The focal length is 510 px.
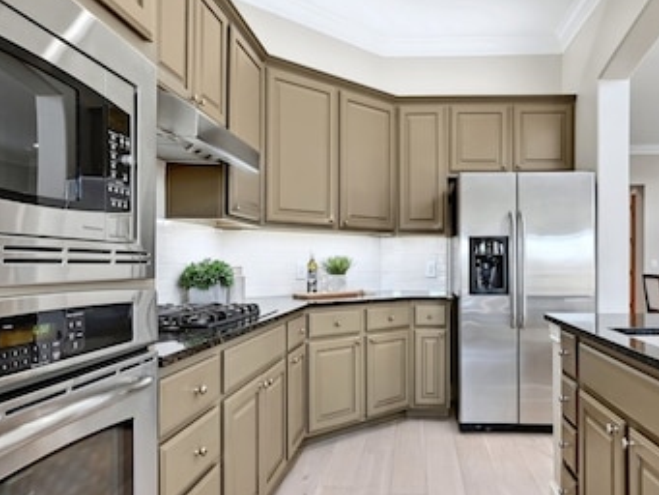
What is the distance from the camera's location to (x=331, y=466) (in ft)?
9.49

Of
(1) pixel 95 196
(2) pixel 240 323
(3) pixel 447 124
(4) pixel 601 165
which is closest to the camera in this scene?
(1) pixel 95 196

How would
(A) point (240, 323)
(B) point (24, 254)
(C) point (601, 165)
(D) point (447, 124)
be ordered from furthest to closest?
(D) point (447, 124) > (C) point (601, 165) > (A) point (240, 323) > (B) point (24, 254)

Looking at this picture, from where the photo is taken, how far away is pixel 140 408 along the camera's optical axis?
3.90 ft

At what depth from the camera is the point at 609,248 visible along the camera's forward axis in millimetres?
3275

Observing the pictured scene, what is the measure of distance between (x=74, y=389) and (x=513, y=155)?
3598 mm

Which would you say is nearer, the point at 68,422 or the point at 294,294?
the point at 68,422

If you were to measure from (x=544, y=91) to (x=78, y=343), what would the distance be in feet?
13.2

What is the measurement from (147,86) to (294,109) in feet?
7.55

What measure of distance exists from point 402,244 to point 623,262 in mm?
1690

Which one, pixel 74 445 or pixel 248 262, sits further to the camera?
pixel 248 262

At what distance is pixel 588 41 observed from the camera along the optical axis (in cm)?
343

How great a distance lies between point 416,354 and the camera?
12.0ft

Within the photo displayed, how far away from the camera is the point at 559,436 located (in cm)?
219

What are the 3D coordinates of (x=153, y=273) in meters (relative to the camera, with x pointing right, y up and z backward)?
(-0.40, -0.06, -1.27)

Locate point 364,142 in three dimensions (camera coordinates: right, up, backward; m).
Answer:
(0.29, 0.78, -3.85)

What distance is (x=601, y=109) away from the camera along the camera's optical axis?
10.8 ft

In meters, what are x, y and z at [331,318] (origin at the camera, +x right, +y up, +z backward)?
(0.03, -0.45, -3.27)

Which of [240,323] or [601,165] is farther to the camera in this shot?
[601,165]

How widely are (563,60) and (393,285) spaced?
2.27m

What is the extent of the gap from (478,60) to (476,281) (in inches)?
75.1

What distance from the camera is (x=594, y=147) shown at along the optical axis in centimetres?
336

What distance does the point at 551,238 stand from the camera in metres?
3.30
